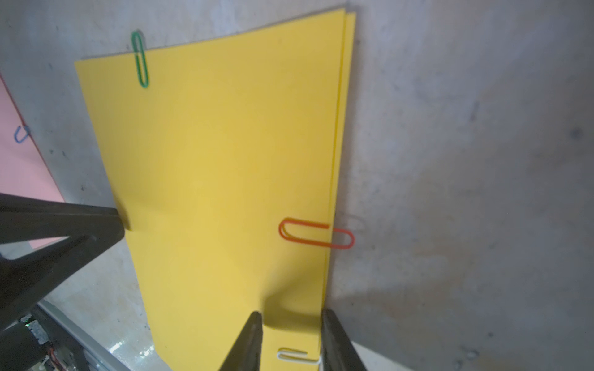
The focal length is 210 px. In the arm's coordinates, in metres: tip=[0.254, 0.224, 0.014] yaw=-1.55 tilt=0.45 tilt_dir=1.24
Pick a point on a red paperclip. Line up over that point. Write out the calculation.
Red paperclip: at (289, 220)
Spot straight below the gripper: (297, 310)
Offset right in the picture ≈ -0.003 m
Offset up in the picture ≈ 0.042 m
Picture right, in the arm's axes = (cos(yaw), sin(yaw)) = (cos(-1.55), sin(-1.55)) = (0.021, -1.000)
Picture up, in the arm's axes = (-sin(yaw), cos(yaw)) = (1.000, 0.021)
Move = offset right * picture right + offset up * picture up = -0.003 * (0.021, -1.000) + 0.042 * (1.000, 0.021) = (0.042, 0.004) m
New position = tip + move = (0.254, 0.224) + (0.042, 0.004) = (0.296, 0.228) m
Length of the move = sqrt(0.042^2 + 0.004^2) = 0.042 m
Lined up before the move (within 0.02 m)? 0.042 >= 0.02, so no
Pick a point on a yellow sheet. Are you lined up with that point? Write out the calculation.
Yellow sheet: at (219, 144)
Spot straight below the gripper: (297, 310)
Offset right in the picture ≈ -0.036 m
Offset up in the picture ≈ 0.070 m
Picture right, in the arm's axes = (cos(yaw), sin(yaw)) = (cos(-1.55), sin(-1.55)) = (0.021, -1.000)
Picture up, in the arm's axes = (-sin(yaw), cos(yaw)) = (1.000, 0.021)
Move = offset right * picture right + offset up * picture up = -0.036 * (0.021, -1.000) + 0.070 * (1.000, 0.021) = (0.069, 0.037) m
New position = tip + move = (0.254, 0.224) + (0.069, 0.037) = (0.323, 0.261) m
Length of the move = sqrt(0.069^2 + 0.037^2) = 0.078 m
Lined up (within 0.02 m)? 0.078 >= 0.02, so no
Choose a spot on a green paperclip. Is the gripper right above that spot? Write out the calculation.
Green paperclip: at (137, 37)
Spot straight below the gripper: (297, 310)
Offset right in the picture ≈ -0.077 m
Offset up in the picture ≈ 0.112 m
Picture right, in the arm's axes = (cos(yaw), sin(yaw)) = (cos(-1.55), sin(-1.55)) = (0.021, -1.000)
Picture up, in the arm's axes = (-sin(yaw), cos(yaw)) = (1.000, 0.021)
Move = offset right * picture right + offset up * picture up = -0.077 * (0.021, -1.000) + 0.112 * (1.000, 0.021) = (0.110, 0.079) m
New position = tip + move = (0.254, 0.224) + (0.110, 0.079) = (0.364, 0.303) m
Length of the move = sqrt(0.110^2 + 0.079^2) = 0.135 m
Lined up (within 0.02 m)? 0.135 >= 0.02, so no
